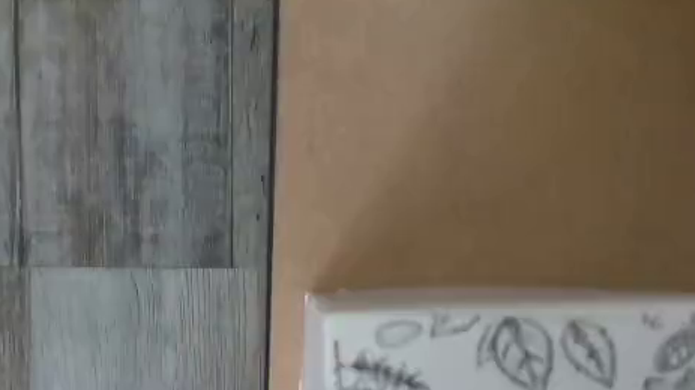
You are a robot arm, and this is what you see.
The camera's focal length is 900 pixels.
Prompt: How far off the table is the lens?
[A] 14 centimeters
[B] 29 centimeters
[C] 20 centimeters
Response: [B]

